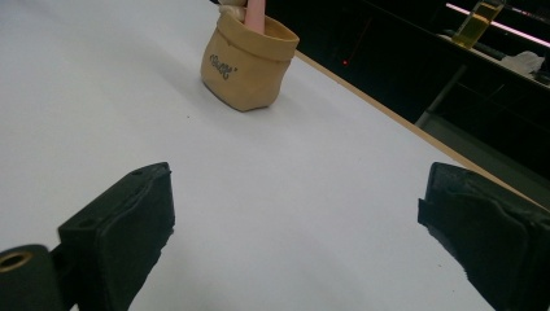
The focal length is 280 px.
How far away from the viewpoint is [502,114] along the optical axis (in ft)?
4.499

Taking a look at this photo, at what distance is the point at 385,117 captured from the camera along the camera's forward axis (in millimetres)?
411

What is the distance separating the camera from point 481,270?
69mm

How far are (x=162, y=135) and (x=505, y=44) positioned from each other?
1.614 metres

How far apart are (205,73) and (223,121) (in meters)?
0.062

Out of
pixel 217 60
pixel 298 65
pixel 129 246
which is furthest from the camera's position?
pixel 298 65

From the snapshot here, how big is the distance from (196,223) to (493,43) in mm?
1637

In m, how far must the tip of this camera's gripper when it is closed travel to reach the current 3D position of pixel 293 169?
0.123

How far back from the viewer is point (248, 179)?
20.6 centimetres

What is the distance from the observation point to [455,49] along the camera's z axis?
94.9 centimetres

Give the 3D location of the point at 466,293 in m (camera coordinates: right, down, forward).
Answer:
(0.131, 0.095, 0.191)

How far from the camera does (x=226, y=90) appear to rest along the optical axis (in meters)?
0.268

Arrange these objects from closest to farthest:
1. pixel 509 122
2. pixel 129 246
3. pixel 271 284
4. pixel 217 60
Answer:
pixel 129 246 < pixel 271 284 < pixel 217 60 < pixel 509 122

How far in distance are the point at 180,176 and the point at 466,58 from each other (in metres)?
1.087

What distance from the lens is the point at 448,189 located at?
0.079 metres

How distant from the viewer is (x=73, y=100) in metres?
0.208

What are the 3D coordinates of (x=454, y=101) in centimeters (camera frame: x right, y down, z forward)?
(94.0, -28.0, 146.2)

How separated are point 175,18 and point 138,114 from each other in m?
0.279

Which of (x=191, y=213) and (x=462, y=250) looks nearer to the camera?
(x=462, y=250)

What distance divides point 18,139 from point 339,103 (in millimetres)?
333

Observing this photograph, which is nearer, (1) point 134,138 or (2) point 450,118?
(1) point 134,138

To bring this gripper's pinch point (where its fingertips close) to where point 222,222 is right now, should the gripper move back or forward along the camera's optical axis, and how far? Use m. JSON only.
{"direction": "forward", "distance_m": 0.056}

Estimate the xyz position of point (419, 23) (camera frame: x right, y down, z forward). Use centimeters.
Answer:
(71.6, -64.8, 138.0)

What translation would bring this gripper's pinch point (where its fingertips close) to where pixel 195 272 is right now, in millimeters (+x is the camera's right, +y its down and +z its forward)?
(-48, 52, 26)

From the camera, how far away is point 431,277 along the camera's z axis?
191 millimetres

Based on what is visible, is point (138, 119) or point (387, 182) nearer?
point (138, 119)

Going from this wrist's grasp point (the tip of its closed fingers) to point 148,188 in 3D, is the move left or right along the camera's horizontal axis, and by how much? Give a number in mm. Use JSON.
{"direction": "left", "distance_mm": 42}
